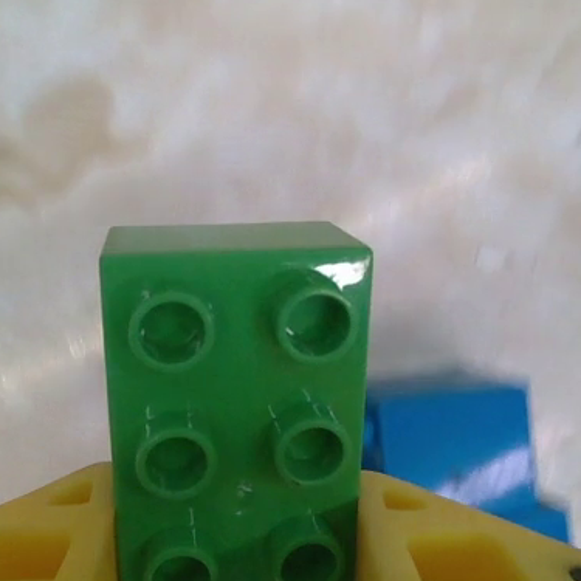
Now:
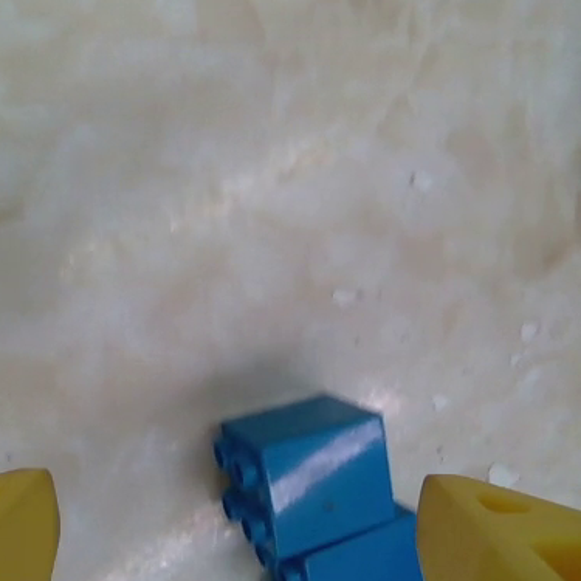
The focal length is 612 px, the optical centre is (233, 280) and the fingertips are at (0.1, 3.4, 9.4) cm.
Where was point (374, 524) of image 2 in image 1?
[508, 509]
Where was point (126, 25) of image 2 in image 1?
out of view
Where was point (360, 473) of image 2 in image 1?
[496, 450]
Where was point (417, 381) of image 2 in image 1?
[577, 366]
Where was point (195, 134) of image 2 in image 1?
[333, 71]
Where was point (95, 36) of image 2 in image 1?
out of view
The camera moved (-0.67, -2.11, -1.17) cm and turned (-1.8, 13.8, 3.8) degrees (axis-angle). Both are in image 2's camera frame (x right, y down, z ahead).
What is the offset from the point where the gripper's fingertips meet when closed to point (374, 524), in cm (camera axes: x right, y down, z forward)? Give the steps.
Same point in image 1: (508, 509)
Lens distortion: small
Corrected for the turn = (508, 509) rotated by (1.8, -13.8, -3.8) degrees = (356, 459)
Parallax in y = 459 - 524 = -65 px
Pixels from centre = 459 - 280 = 179 px
Depth = (focal length * move down - pixels from centre * move ahead) / parallax = (612 * (-2.11) - 179 * (-1.17)) / (-65) = (-1291.32 - (-209.43)) / (-65) = -1081.89 / (-65) = 16.6 cm
Right of the camera = (x - centre x) * depth / focal length = (374 - 233) * 16.6 / 612 = 3.8 cm
Down from the camera = (y - centre y) * depth / focal length = (524 - 280) * 16.6 / 612 = 6.6 cm
Offset = (right, down, depth) - fingertips = (3.8, 6.6, 16.6) - (0.1, 3.4, 9.4) = (3.7, 3.2, 7.2) cm
Would the fingertips close on that exact spot? no
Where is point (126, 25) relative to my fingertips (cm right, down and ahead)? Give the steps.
Same point in image 1: out of view, so can't triangulate
Depth ≈ 17.9 cm
Right of the camera = (x - centre x) * depth / focal length = (126 - 233) * 17.9 / 612 = -3.1 cm
Down from the camera = (y - centre y) * depth / focal length = (25 - 280) * 17.9 / 612 = -7.5 cm
Offset = (right, down, depth) - fingertips = (-3.1, -7.5, 17.9) - (0.1, 3.4, 9.4) = (-3.2, -10.9, 8.5) cm
Would the fingertips close on that exact spot? no
